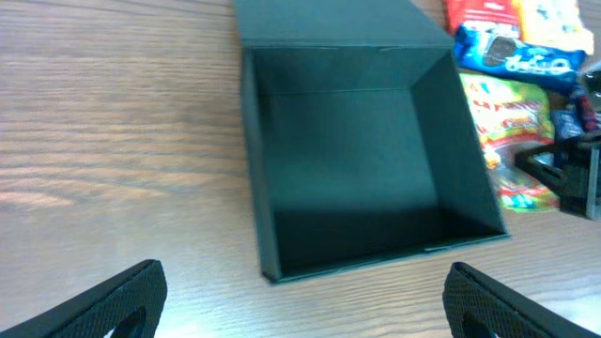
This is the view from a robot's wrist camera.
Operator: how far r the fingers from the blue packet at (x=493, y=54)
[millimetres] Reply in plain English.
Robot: The gap from the gripper tips to the blue packet at (x=493, y=54) is around 378 mm.
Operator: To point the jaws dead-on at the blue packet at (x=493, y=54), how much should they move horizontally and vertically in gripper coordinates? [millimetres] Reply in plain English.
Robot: To line the gripper up with the blue packet at (x=493, y=54) in its own frame, it should move 222 mm to the right and 37 mm up.
